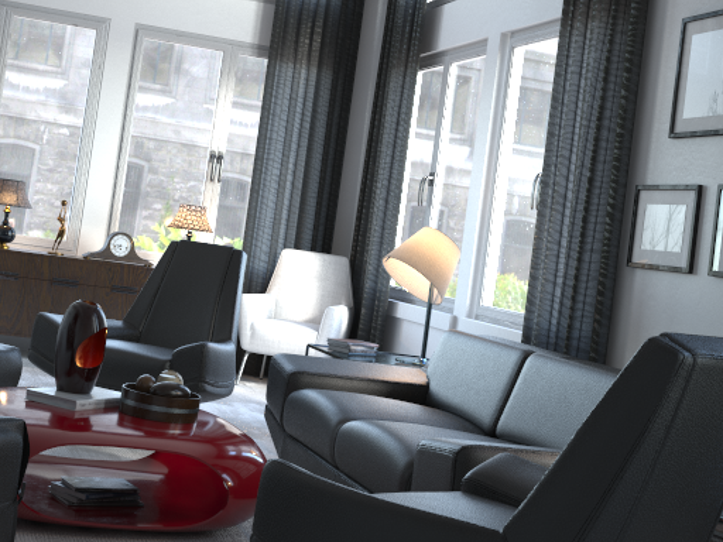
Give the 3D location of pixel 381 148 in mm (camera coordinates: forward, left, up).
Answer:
(7665, -124, 750)

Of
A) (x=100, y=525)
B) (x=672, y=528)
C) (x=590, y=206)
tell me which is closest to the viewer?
(x=672, y=528)

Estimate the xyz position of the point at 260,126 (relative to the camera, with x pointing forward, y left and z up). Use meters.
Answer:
(7.77, 0.63, 0.91)

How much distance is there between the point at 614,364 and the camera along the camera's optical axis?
16.7 feet

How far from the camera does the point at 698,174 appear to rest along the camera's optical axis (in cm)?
469

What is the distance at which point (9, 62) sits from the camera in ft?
24.3

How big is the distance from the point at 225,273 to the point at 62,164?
2445mm

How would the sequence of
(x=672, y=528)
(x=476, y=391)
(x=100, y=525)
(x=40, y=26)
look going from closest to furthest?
1. (x=672, y=528)
2. (x=100, y=525)
3. (x=476, y=391)
4. (x=40, y=26)

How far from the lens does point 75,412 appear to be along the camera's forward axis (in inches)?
143

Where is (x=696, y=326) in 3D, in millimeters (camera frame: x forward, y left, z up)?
(4603, -1190, -192)

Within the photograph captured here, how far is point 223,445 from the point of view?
3.63m

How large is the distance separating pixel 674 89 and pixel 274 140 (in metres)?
3.42

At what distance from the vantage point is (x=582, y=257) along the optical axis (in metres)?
5.18

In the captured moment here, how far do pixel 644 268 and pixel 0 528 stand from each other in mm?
2854

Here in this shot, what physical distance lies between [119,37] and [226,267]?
104 inches

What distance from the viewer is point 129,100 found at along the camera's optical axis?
7622 millimetres

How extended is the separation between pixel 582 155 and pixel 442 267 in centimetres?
77

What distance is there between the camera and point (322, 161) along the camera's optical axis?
7.91 metres

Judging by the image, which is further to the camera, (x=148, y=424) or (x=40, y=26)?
(x=40, y=26)

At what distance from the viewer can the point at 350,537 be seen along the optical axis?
2.39 m

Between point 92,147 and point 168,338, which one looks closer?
point 168,338

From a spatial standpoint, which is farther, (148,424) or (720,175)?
(720,175)

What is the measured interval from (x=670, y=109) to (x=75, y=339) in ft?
8.19
